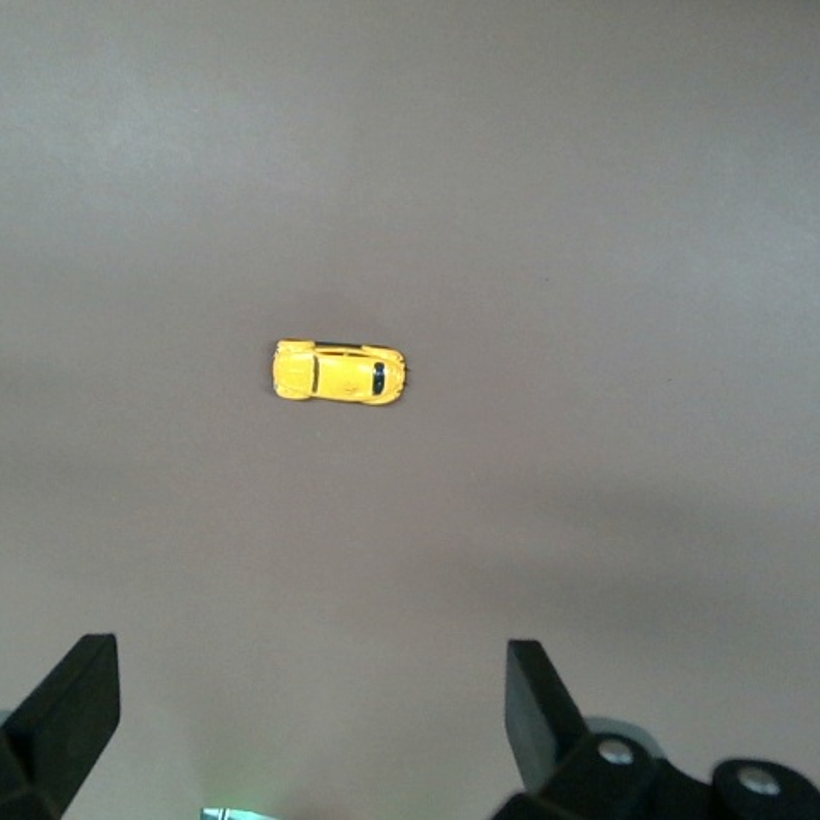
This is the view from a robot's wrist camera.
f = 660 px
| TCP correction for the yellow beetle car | 18 mm to the right, 48 mm up. |
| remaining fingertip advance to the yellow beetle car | 358 mm. |
